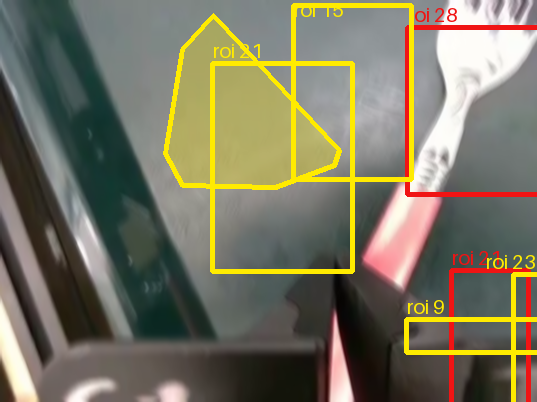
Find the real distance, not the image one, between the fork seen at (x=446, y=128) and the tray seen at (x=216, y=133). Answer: ~8.0 cm
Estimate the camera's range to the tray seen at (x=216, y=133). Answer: ~13.5 cm
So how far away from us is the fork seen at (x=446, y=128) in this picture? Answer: ~11.5 cm
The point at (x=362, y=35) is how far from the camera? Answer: ~12.1 cm
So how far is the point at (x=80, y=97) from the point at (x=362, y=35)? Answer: ~11.0 cm
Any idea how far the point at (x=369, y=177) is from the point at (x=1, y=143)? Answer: ~13.1 cm
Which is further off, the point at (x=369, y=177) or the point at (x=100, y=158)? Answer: the point at (x=100, y=158)
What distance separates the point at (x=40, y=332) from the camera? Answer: ~13.2 cm
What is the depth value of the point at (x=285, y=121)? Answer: ~12.9 cm
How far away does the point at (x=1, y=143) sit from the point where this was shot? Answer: ~13.7 cm
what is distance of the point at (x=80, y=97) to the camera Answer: ~14.8 cm
